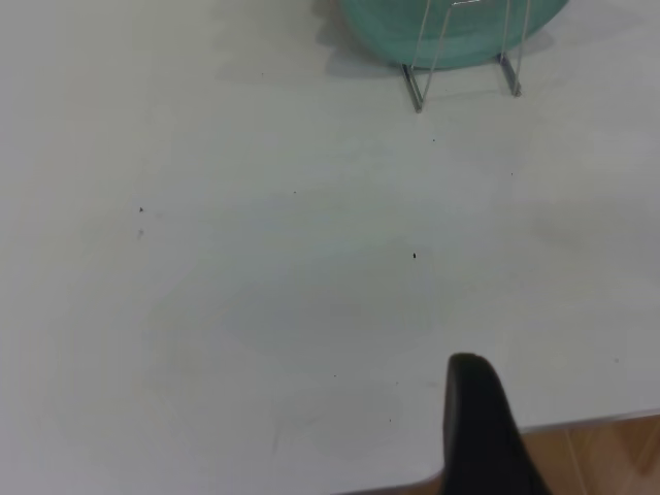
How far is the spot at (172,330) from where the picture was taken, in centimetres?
37.1

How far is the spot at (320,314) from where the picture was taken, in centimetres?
36.9

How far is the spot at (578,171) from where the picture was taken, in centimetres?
40.5

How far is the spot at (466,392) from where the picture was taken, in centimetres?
10.8

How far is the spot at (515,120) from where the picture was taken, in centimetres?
42.9

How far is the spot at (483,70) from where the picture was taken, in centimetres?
45.1

